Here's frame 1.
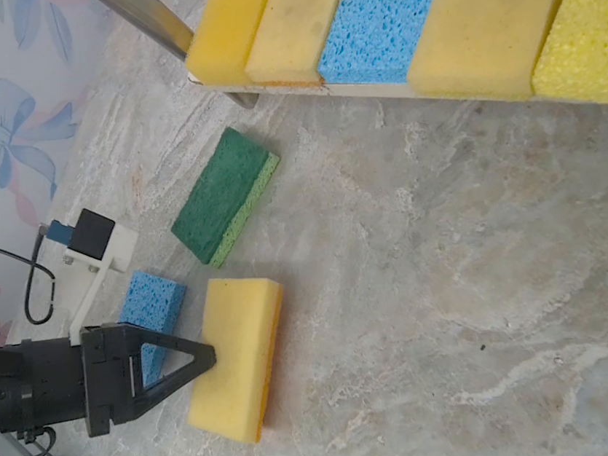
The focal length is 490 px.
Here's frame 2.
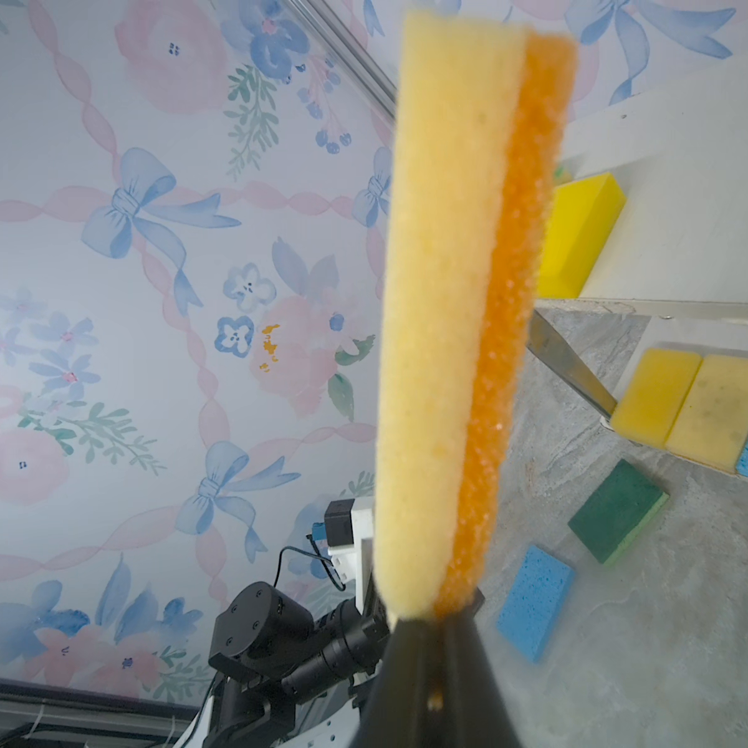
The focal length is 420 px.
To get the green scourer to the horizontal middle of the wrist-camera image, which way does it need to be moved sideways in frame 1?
right

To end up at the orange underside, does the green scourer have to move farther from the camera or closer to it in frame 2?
closer

